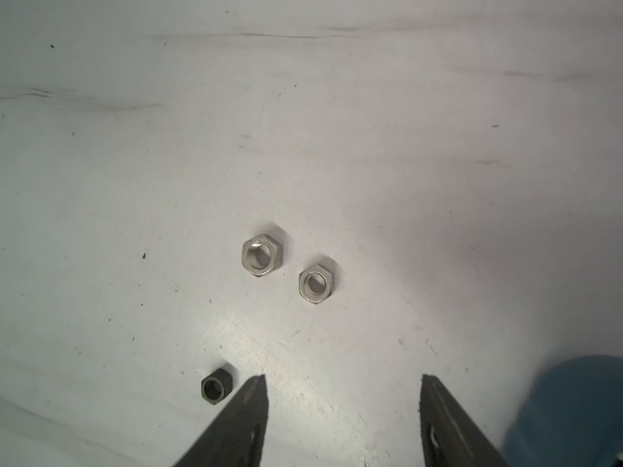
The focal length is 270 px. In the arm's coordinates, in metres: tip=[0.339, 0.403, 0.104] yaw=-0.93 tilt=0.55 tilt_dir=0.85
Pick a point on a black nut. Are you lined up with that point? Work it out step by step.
Black nut: pixel (219, 383)
Where the gripper would land: (363, 332)
Offset right in the image ≈ -0.095 m
Offset up in the image ≈ -0.033 m
Image right, in the arm's axes = (cos(yaw), sin(yaw)) = (cos(-0.93), sin(-0.93)) = (0.598, -0.802)
Image up, in the arm's axes = (-sin(yaw), cos(yaw)) = (0.802, 0.598)
Move = offset right · image right + offset up · image up = -0.095 · (0.598, -0.802) + (-0.033) · (0.802, 0.598) = (-0.083, 0.056) m
Target = tip + move = (0.339, 0.403) + (-0.083, 0.056) = (0.256, 0.459) m
Length of the move = √((-0.083)² + 0.056²) = 0.100 m
Lined up (within 0.02 m)? 0.100 ≥ 0.02, so no
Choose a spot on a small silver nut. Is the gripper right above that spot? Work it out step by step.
Small silver nut: pixel (261, 251)
Where the gripper would land: (363, 332)
Offset right in the image ≈ -0.069 m
Offset up in the image ≈ 0.049 m
Image right, in the arm's axes = (cos(yaw), sin(yaw)) = (cos(-0.93), sin(-0.93)) = (0.598, -0.802)
Image up, in the arm's axes = (-sin(yaw), cos(yaw)) = (0.802, 0.598)
Move = offset right · image right + offset up · image up = -0.069 · (0.598, -0.802) + 0.049 · (0.802, 0.598) = (-0.002, 0.085) m
Target = tip + move = (0.339, 0.403) + (-0.002, 0.085) = (0.337, 0.488) m
Length of the move = √((-0.002)² + 0.085²) = 0.085 m
Lined up (within 0.02 m)? 0.085 ≥ 0.02, so no
